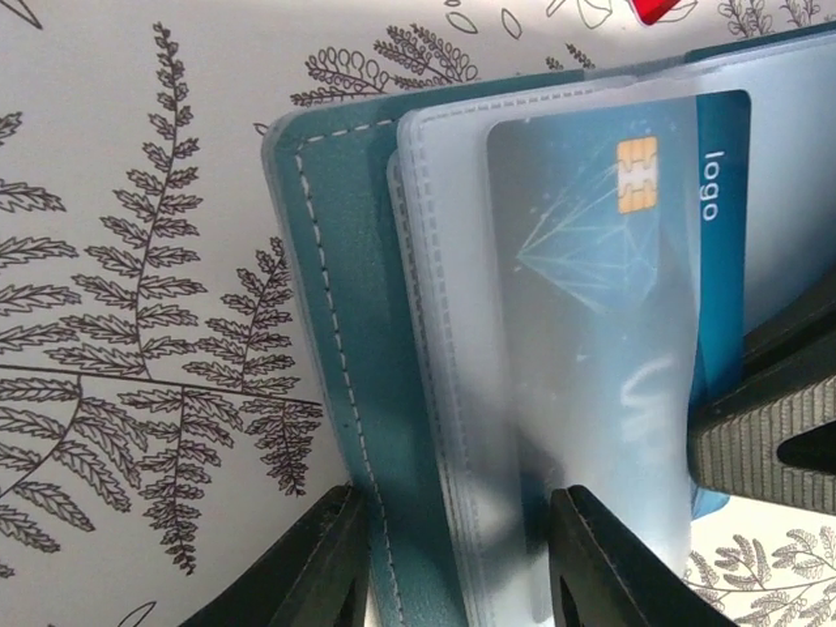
Would a person carrying the card holder at <340, 328> over to the blue credit card at <719, 196> have to move it toward the right or the left side of the photo?
(1) right (2) left
Answer: 1
Judging by the image, which way, down or up, should the blue credit card at <719, 196> go to reach the card holder at <340, 328>?
(1) down (2) up
Answer: 1
